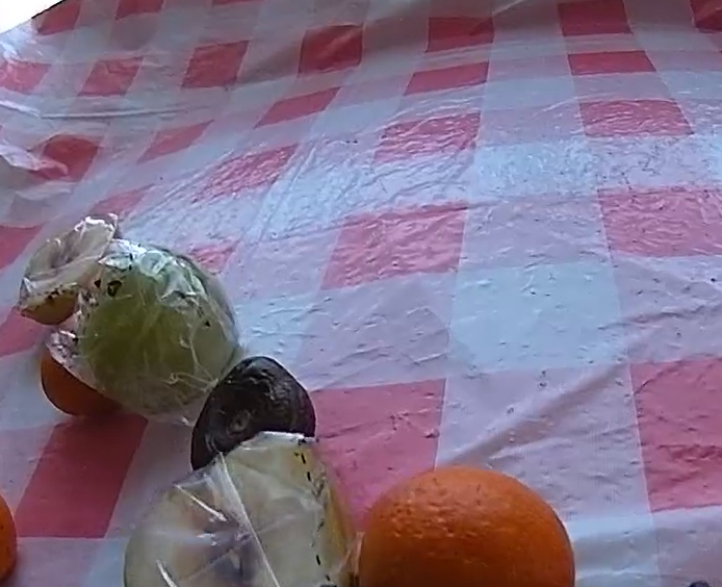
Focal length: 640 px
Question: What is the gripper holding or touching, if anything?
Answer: No gripper can be seen in the photo, and nothing appears to be held.

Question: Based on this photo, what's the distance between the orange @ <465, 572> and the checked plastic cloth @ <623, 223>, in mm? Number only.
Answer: 179

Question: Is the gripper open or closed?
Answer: can't tell, gripper not visible

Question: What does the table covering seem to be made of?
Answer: shiny plastic

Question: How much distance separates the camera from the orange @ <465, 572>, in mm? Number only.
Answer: 109

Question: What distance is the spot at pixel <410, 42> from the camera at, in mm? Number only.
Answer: 543

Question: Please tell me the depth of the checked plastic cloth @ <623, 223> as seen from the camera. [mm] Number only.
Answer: 243

